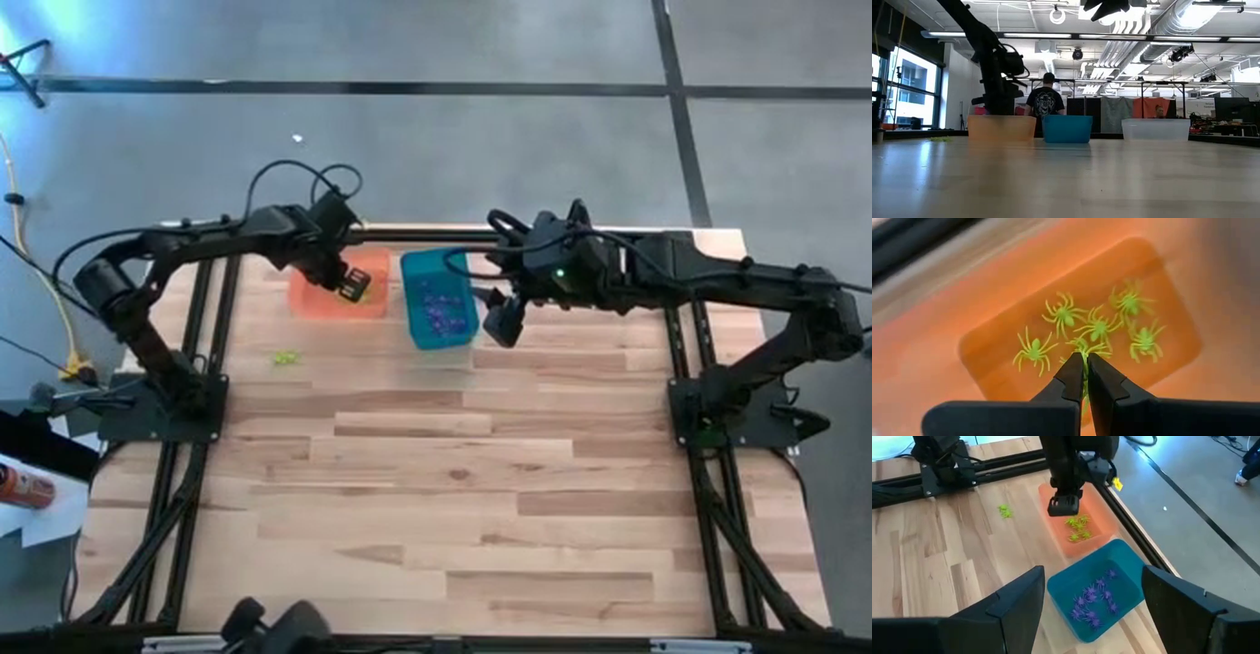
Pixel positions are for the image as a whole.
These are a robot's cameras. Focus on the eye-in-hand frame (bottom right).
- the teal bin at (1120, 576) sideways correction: right: 8.5 centimeters
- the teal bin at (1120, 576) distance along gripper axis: 30.1 centimeters
